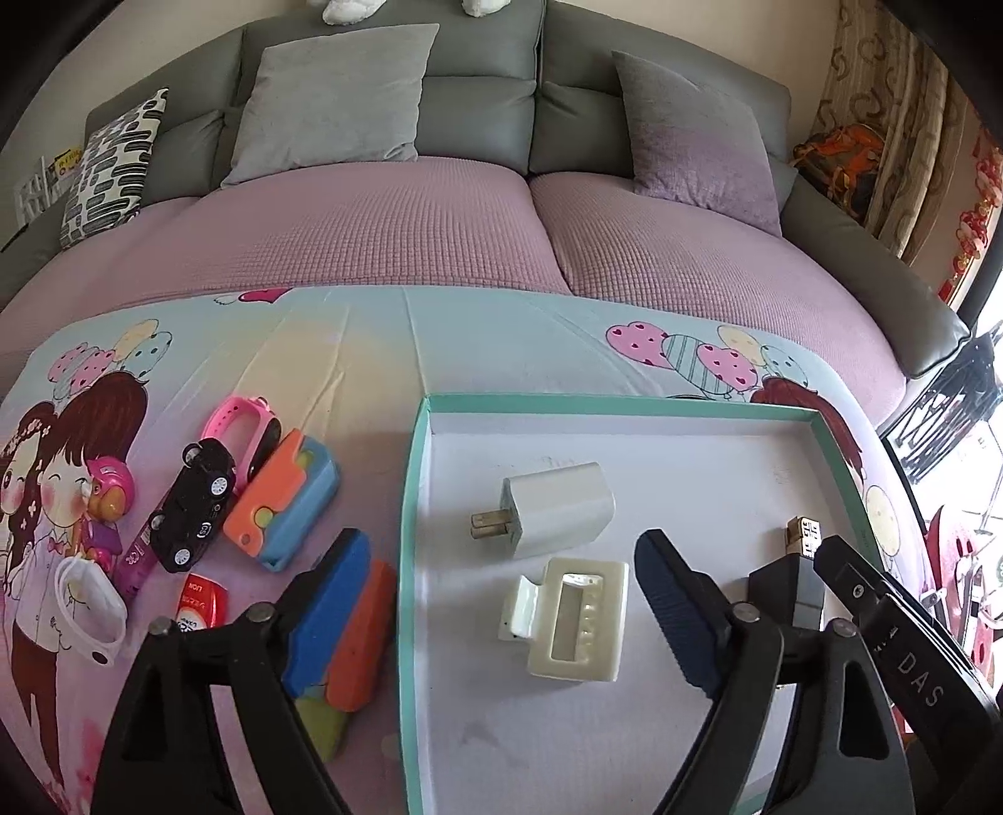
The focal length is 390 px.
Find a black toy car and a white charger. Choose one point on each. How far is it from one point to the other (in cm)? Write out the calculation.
Black toy car: pixel (189, 516), depth ~ 13.9 cm
White charger: pixel (551, 510), depth ~ 14.7 cm
Difference across the image ~ 17.2 cm
Depth difference = 14.7 - 13.9 = 0.8 cm
Straight-line distance = sqrt(difference across the image**2 + depth difference**2) = sqrt(17.2**2 + 0.8**2) = 17.2 cm
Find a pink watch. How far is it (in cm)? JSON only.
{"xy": [266, 437], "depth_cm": 18.5}
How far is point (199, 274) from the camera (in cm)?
32.3
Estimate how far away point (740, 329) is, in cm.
33.3
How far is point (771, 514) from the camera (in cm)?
19.8
